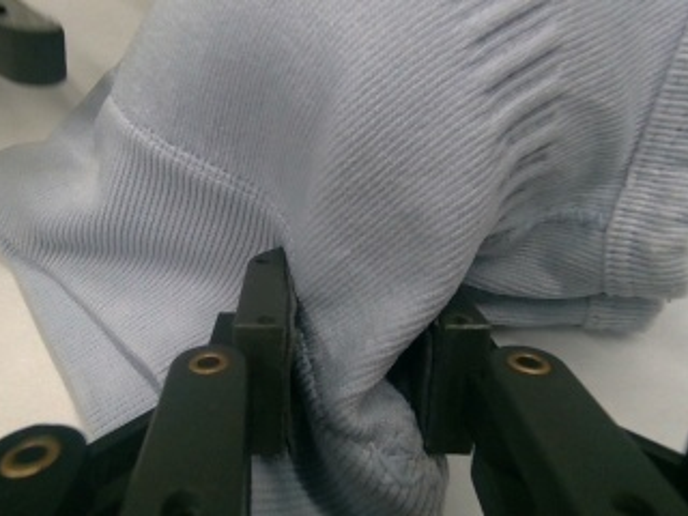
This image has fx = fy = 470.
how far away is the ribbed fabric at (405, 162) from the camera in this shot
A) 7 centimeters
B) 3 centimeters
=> A)
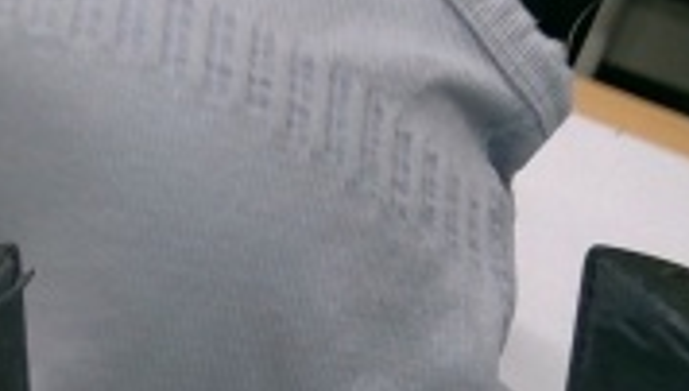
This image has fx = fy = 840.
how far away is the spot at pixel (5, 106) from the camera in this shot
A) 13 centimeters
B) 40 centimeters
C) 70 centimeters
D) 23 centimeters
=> A)
